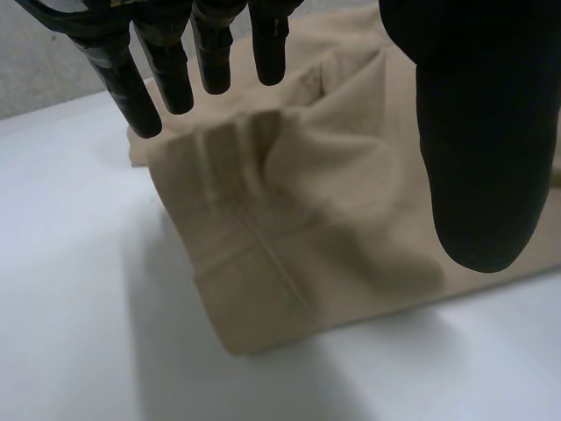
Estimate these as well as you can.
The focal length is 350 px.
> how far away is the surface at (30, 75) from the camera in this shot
It's 58.7 centimeters away.
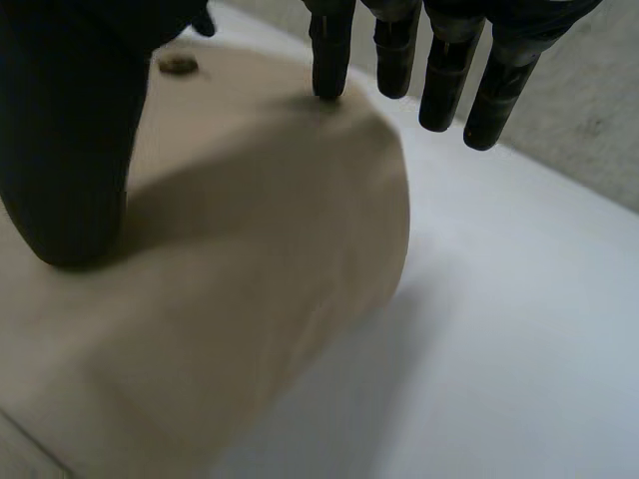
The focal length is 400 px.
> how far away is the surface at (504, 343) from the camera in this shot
It's 30.7 centimeters away.
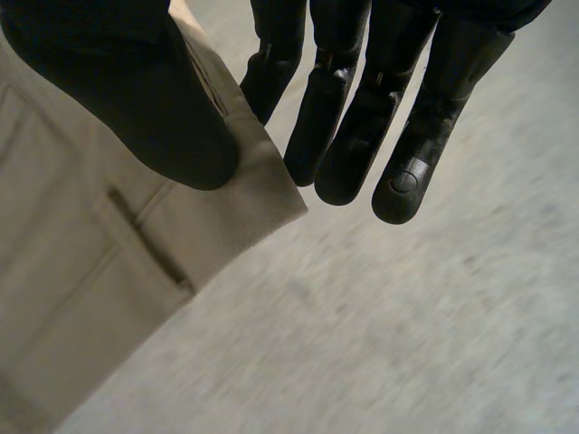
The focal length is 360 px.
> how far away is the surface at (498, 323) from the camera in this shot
It's 61.7 centimeters away.
